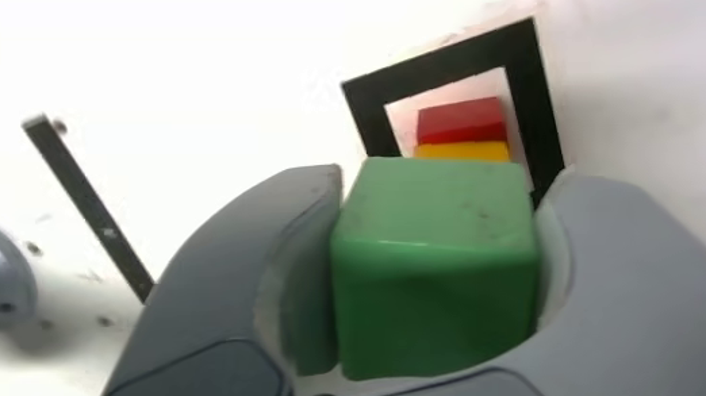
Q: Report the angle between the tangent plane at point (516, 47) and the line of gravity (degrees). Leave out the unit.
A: 89
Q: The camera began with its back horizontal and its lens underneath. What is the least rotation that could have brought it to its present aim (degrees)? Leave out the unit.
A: 28
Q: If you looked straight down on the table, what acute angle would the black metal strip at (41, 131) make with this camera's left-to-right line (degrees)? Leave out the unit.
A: 68
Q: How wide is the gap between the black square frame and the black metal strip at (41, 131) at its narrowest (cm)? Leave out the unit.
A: 17
